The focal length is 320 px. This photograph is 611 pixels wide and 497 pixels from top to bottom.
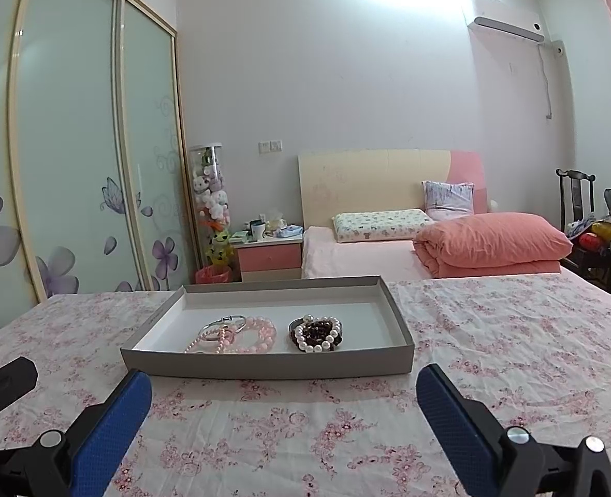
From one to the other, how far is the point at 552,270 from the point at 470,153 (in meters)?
1.427

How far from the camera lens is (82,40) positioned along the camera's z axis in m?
1.044

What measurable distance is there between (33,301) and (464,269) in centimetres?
166.8

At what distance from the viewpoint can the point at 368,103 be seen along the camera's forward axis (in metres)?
2.265

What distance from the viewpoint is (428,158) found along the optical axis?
2.281 meters

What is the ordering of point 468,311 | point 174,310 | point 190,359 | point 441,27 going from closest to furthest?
point 190,359, point 468,311, point 174,310, point 441,27

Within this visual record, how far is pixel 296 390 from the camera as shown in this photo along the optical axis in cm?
29.3

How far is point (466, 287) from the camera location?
0.502 m

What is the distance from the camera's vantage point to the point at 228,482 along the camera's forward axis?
0.184m

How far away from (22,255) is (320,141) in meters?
2.073

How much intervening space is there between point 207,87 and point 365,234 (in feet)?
5.518

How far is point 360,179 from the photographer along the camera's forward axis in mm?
2330

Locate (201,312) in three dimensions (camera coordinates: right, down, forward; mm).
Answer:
(-164, 99, 480)

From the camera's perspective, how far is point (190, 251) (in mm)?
2406

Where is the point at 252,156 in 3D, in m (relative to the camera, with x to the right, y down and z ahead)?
(-0.400, -0.713, 2.381)

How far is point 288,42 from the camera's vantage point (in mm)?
2157

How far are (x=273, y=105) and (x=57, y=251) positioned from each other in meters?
1.846

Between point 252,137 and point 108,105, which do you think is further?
point 252,137

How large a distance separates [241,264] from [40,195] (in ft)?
4.785

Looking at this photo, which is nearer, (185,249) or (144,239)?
(144,239)

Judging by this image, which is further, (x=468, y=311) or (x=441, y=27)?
(x=441, y=27)

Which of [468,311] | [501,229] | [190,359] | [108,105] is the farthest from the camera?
[108,105]

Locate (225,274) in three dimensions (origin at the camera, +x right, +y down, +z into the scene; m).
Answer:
(-0.557, 0.177, 2.179)
